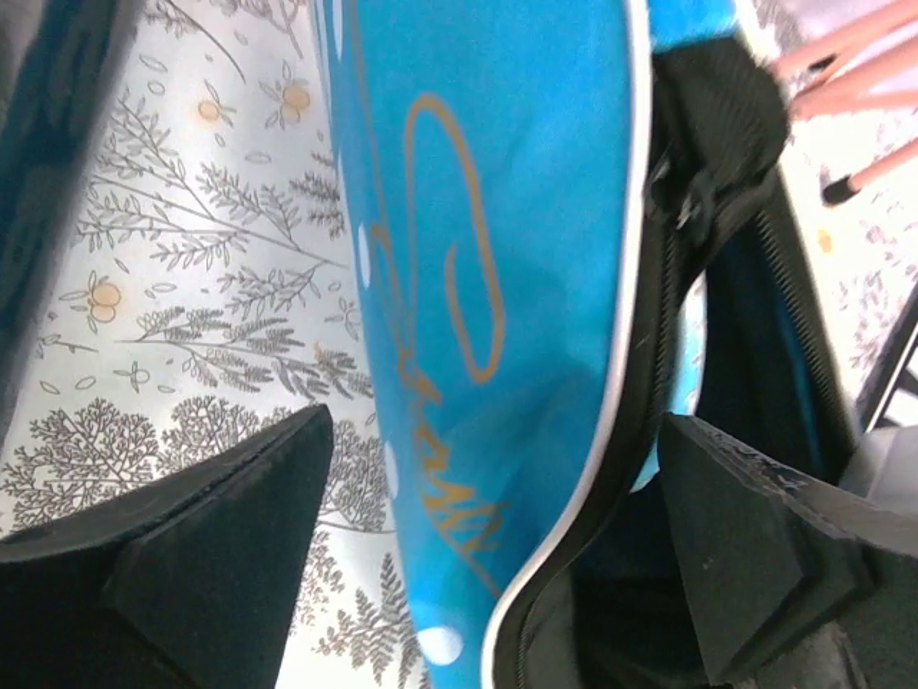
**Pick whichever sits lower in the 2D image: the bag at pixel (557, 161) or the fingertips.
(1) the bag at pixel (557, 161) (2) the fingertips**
2

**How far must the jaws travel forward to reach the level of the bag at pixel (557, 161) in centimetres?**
2.6 cm.

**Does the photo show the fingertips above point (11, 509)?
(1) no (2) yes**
2

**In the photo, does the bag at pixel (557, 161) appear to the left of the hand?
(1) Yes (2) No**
2

